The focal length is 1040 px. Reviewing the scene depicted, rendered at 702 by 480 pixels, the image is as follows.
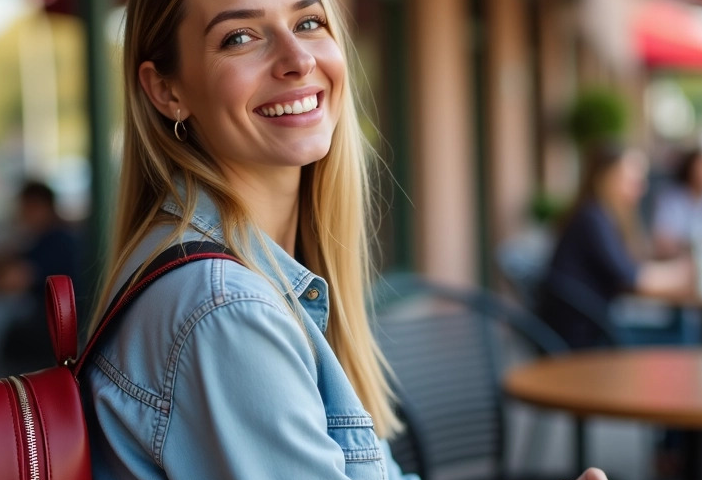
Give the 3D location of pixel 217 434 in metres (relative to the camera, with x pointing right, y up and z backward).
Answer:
(-0.14, -0.20, -1.09)

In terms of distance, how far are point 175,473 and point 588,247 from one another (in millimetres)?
3845

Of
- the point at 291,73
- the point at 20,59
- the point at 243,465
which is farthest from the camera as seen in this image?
the point at 20,59

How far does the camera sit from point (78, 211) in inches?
411

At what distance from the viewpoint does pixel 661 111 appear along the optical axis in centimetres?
3166

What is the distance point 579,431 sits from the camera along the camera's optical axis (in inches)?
137

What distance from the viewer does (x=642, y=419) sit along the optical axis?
2351 millimetres

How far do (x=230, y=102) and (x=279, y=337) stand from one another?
36cm

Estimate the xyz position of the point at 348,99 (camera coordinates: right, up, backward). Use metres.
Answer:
(0.00, 0.21, -1.52)

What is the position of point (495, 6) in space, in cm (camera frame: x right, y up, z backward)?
(123, 198, -872)

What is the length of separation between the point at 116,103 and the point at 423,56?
3.26 m

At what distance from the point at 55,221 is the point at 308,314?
4.89m

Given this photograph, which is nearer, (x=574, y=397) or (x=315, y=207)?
(x=315, y=207)

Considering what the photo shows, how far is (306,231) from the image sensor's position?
5.08 ft

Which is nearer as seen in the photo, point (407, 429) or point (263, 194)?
point (263, 194)

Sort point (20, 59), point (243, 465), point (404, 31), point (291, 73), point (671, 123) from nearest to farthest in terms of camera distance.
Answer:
point (243, 465)
point (291, 73)
point (404, 31)
point (20, 59)
point (671, 123)

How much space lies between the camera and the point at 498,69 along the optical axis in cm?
875

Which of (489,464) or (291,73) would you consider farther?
(489,464)

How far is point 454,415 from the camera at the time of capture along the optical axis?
3063 mm

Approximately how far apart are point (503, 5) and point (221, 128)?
8.07 metres

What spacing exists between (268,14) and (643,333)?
13.7 feet

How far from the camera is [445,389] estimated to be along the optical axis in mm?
3062

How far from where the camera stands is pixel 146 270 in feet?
3.98
